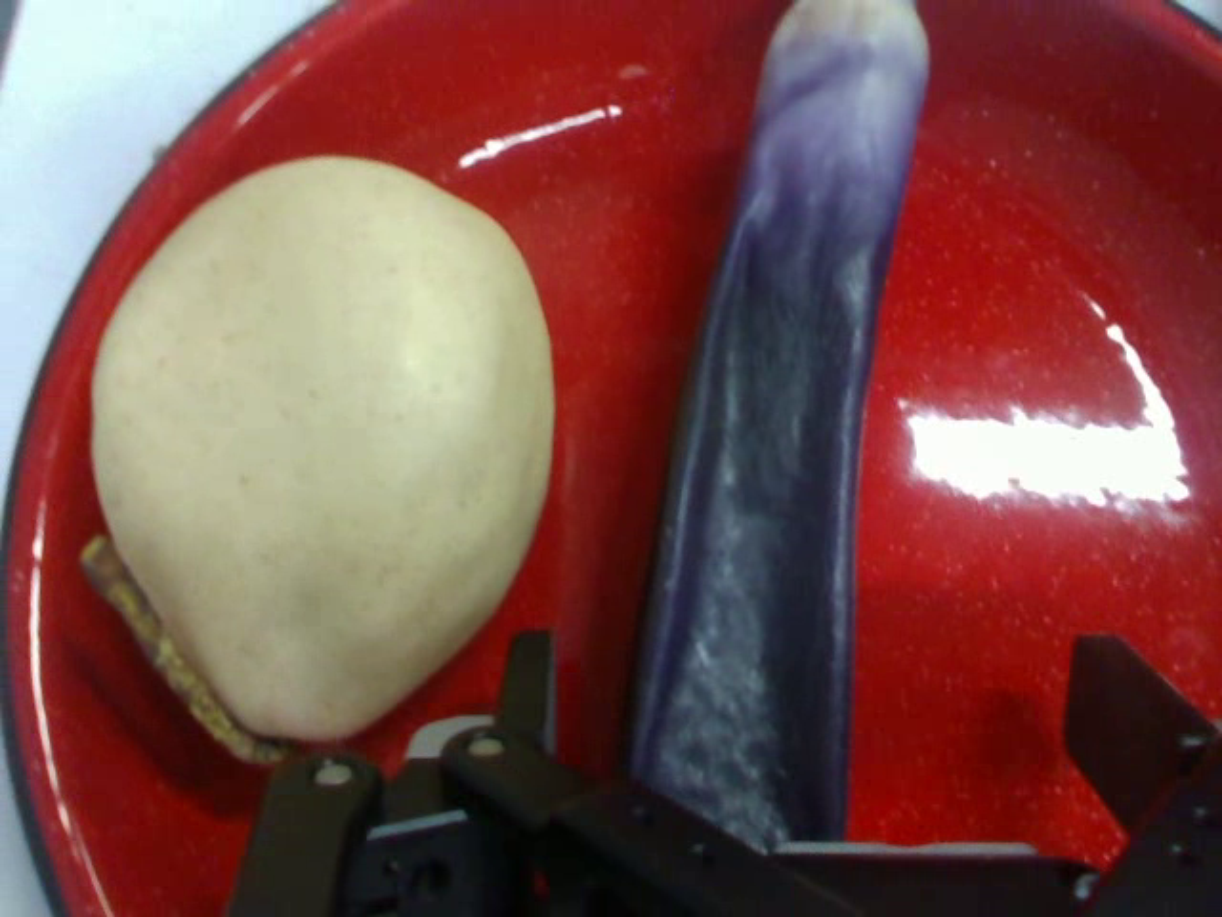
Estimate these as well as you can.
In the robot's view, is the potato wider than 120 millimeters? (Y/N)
N
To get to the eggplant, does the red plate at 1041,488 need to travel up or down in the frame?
down
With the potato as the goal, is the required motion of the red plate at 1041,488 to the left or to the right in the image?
left
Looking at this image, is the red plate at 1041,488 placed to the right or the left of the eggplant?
right
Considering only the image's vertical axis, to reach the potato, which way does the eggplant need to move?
up
